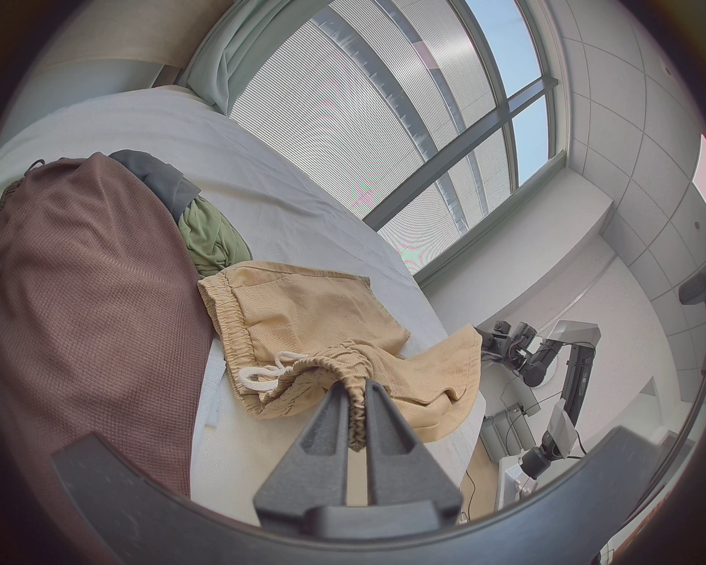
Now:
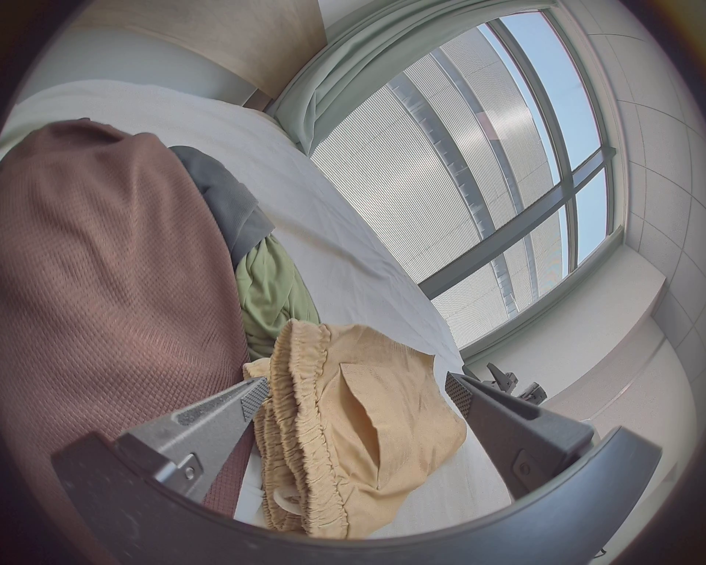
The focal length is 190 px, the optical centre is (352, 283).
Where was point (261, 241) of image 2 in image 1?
[191, 201]
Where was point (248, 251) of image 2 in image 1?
[183, 210]
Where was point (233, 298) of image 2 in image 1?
[180, 242]
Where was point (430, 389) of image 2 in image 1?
[372, 304]
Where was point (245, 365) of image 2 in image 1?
[197, 281]
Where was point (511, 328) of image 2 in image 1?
[459, 248]
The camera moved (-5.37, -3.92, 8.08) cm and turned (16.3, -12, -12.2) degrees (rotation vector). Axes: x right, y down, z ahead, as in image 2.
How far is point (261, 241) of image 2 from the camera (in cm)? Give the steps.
Match in image 1: (191, 201)
Lens distortion: too large to triangulate
Depth by eye ≈ 17.4 cm
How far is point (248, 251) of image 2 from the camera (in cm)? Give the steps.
Match in image 1: (183, 210)
Lens distortion: too large to triangulate
Depth by eye ≈ 14.9 cm
